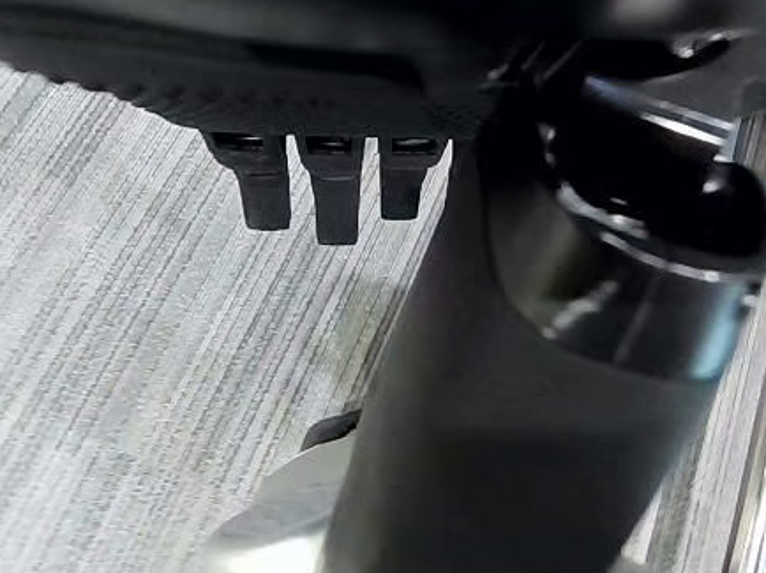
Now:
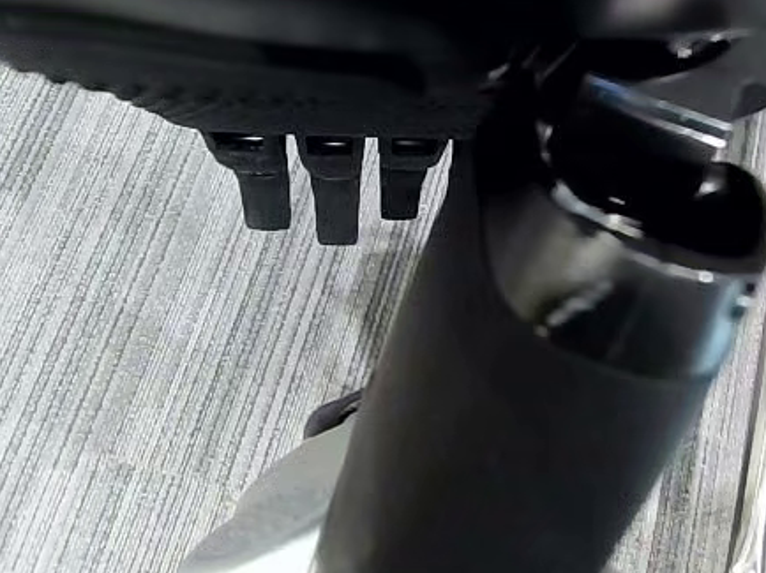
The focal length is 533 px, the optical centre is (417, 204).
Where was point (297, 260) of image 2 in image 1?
[316, 274]
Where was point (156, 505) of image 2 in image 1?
[150, 499]
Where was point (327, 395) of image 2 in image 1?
[329, 410]
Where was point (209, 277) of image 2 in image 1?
[230, 282]
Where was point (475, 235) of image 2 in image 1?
on the gripper
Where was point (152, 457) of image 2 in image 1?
[153, 451]
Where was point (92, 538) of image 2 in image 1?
[83, 525]
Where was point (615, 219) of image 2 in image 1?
on the gripper
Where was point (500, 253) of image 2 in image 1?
on the gripper
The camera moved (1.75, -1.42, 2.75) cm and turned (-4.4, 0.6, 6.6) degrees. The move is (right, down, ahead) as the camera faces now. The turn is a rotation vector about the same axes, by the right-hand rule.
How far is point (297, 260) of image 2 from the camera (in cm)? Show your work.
Match in image 1: (316, 274)
Lens distortion: small
Corrected for the turn = (316, 274) rotated by (4.4, -0.6, -6.6) degrees = (317, 244)
Shift in x = 317 - 297 = 20 px
Pixels from centre = 317 - 417 = -100 px
Depth = (focal length * move right - pixels from centre * move ahead) / shift = (533 * 1.75 - (-100) * 2.75) / 20 = (932.75 - (-275)) / 20 = 1207.75 / 20 = 60.4 cm
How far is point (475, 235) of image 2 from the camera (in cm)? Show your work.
Match in image 1: it moves with the camera, so can't triangulate
Depth ≈ 6.5 cm
